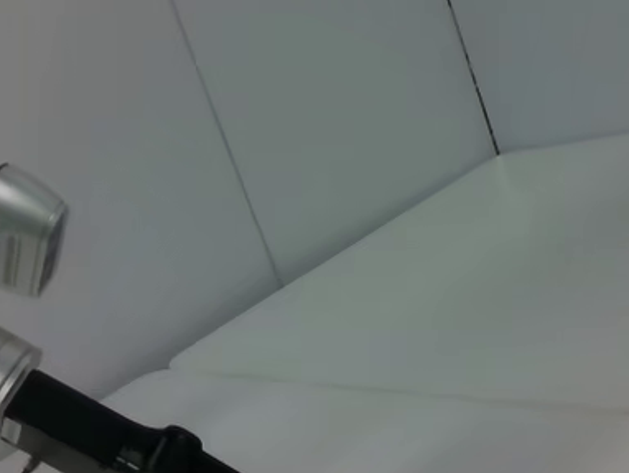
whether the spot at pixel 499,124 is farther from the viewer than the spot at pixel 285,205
Yes.
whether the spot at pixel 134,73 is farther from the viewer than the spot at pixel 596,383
Yes.
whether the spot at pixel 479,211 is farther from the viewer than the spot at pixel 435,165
No.
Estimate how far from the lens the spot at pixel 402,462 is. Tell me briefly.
Somewhere near 62.0 cm.
